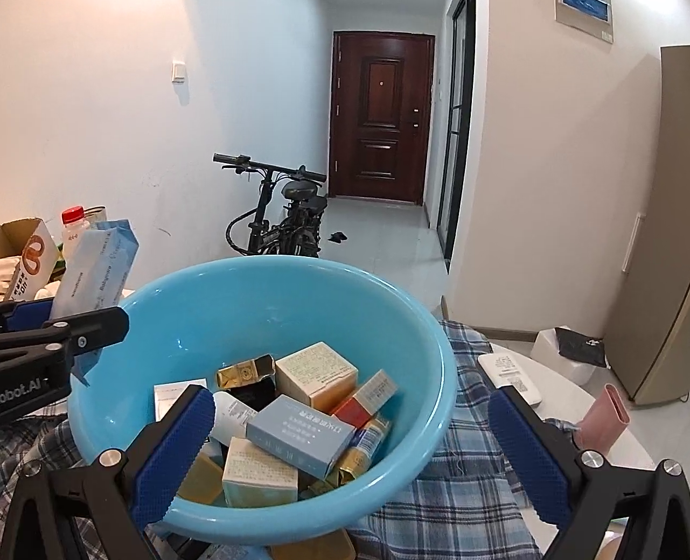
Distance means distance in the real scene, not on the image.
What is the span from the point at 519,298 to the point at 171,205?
168.3cm

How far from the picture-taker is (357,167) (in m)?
3.87

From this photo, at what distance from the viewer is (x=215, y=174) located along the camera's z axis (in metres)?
1.55

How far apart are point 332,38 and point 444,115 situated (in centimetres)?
168.0

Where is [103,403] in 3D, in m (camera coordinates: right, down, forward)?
(-0.182, 0.090, 0.186)

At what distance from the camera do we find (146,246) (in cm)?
113.2

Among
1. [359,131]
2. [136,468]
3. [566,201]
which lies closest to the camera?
[136,468]

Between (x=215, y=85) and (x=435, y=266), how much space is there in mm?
1954

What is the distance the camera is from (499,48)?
1.01 meters

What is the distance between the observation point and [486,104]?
1143 millimetres

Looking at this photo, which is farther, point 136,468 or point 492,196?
point 492,196

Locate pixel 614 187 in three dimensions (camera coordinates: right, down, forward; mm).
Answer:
(1275, -455, 1137)

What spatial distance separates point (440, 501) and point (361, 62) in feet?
13.46

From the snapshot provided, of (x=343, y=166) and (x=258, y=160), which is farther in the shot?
(x=343, y=166)

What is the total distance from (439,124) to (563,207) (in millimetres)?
2220

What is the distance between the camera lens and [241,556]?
15.8cm

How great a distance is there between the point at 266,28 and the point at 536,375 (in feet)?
7.62

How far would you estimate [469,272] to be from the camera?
4.911 feet

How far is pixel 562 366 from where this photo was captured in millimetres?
1223

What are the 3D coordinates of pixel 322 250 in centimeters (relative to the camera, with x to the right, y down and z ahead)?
(-18.0, -23.4, 263.1)

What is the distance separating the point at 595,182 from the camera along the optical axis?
1.16 meters

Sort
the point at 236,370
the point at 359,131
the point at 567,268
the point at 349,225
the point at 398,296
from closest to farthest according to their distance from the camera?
the point at 236,370, the point at 398,296, the point at 567,268, the point at 349,225, the point at 359,131
